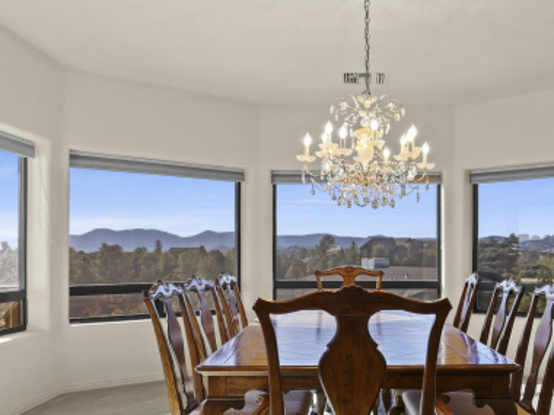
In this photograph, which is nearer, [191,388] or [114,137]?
[191,388]

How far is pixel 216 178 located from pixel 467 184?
2.46 metres

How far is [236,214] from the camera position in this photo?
21.4 feet

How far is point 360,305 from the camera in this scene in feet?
6.09

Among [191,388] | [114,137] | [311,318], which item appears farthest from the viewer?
[114,137]

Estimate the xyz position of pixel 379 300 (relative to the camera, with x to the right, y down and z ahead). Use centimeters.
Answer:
(30, 27, 184)

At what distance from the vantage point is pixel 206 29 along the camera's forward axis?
4.53 meters

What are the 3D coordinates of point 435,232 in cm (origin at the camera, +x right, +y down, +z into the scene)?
(164, 26, 656)

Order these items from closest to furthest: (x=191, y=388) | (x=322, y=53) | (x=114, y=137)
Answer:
(x=191, y=388) → (x=322, y=53) → (x=114, y=137)

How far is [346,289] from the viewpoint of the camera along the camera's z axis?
1.81 meters

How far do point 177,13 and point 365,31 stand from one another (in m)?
1.21

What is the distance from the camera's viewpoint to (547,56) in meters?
4.77

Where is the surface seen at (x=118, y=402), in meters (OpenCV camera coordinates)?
(-1.16, 1.47, 5.00)

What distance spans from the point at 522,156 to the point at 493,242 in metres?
0.92

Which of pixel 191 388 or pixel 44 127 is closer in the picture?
pixel 191 388

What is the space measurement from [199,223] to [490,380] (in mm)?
4434

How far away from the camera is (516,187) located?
612 centimetres

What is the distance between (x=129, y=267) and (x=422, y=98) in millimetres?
3117

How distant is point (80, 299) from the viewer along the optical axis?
5.73 meters

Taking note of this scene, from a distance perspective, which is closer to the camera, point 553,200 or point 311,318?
point 311,318

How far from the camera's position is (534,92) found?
582 cm

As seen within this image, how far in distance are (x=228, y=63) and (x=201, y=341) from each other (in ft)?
8.53

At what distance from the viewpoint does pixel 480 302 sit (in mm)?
6349
